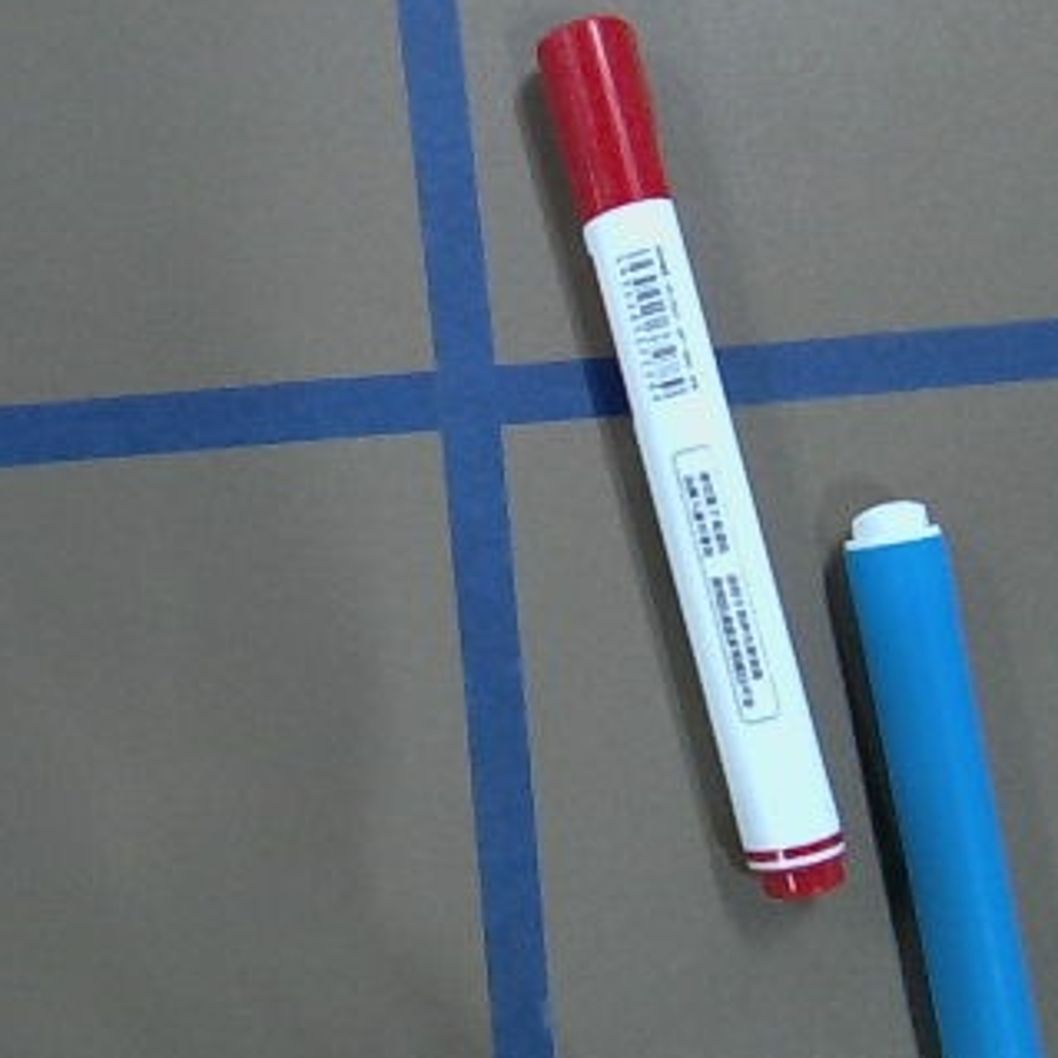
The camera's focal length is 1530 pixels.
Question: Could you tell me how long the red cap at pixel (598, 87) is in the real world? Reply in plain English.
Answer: The overall length of the red cap at pixel (598, 87) works out to 0.029 m.

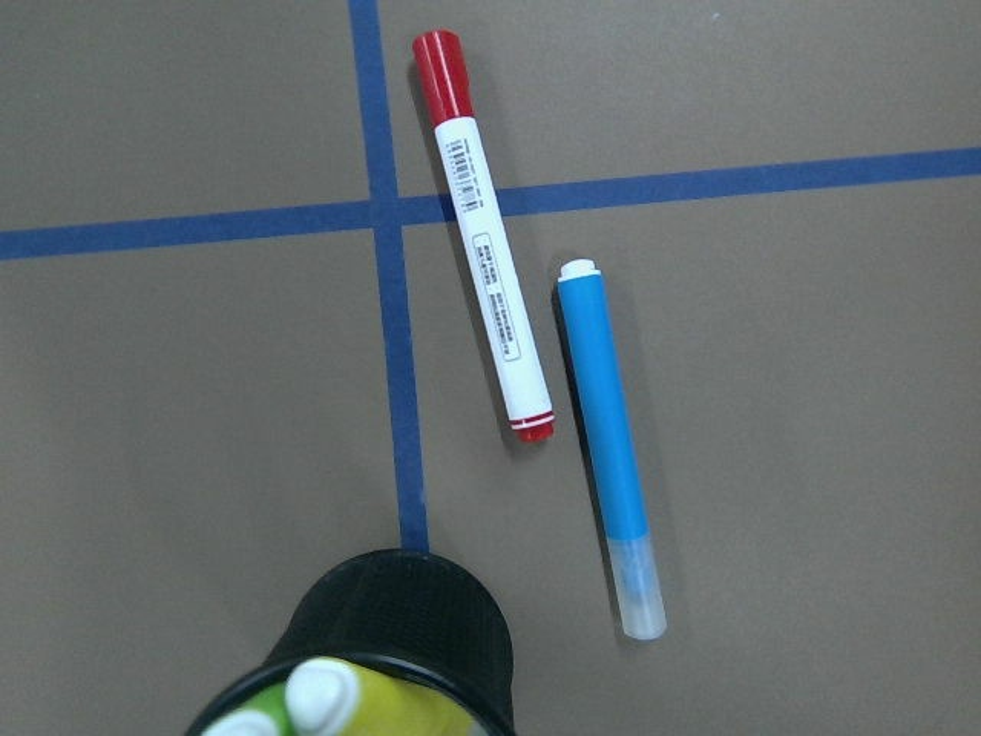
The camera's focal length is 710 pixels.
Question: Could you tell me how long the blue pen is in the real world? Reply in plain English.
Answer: The overall length of the blue pen works out to 0.133 m.

